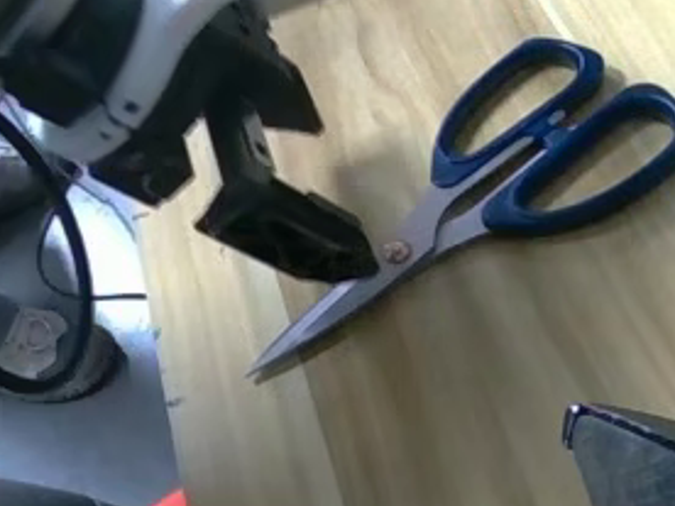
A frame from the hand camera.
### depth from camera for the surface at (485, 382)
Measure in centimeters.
It's roughly 33.0 cm from the lens.

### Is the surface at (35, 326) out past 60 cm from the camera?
Yep.

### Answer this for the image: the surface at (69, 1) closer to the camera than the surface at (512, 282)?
Yep.

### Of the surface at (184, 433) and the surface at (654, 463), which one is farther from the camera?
The surface at (184, 433) is more distant.

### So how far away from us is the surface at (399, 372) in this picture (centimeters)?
It's roughly 34.0 cm from the lens.

